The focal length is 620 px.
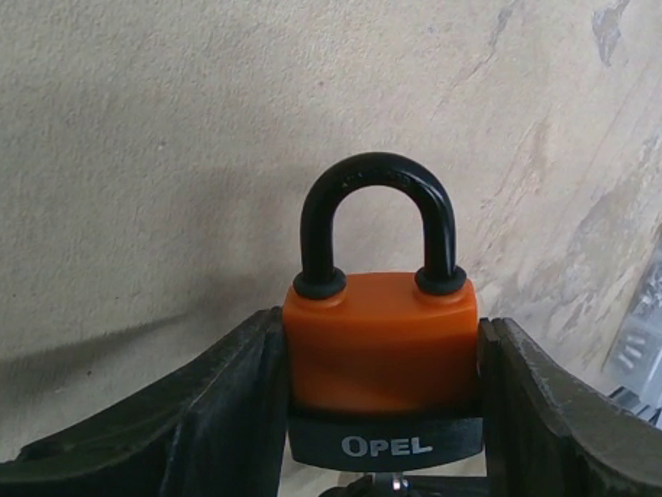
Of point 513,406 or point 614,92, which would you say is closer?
point 513,406

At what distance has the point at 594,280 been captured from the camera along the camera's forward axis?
1.159ft

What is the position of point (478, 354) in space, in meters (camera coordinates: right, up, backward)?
(0.032, -0.023, -0.131)

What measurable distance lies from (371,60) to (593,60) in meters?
0.134

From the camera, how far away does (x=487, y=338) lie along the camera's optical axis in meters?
0.123

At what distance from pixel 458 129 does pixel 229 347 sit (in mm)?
119

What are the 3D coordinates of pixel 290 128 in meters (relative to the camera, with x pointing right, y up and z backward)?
(-0.009, 0.030, -0.155)

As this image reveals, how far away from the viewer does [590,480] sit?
5.9 cm

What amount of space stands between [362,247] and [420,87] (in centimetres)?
5.1

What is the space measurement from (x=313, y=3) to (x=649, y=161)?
275mm

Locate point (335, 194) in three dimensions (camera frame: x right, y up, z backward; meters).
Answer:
(0.001, 0.011, -0.125)

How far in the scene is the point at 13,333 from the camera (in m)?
0.131

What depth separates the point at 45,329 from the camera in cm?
13.4

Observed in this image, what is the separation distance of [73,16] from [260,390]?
7.3cm

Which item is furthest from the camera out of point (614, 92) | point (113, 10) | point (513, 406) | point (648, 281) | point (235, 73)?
point (648, 281)

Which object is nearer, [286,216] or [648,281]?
[286,216]

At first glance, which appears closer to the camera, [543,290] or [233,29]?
[233,29]

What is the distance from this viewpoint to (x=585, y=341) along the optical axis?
384mm

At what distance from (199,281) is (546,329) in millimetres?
229

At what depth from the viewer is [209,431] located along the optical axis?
8.8 cm

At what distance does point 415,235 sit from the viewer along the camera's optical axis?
0.686ft

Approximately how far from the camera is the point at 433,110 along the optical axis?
0.190 metres

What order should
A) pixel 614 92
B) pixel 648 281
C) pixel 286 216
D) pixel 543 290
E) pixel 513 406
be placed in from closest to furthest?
pixel 513 406, pixel 286 216, pixel 614 92, pixel 543 290, pixel 648 281
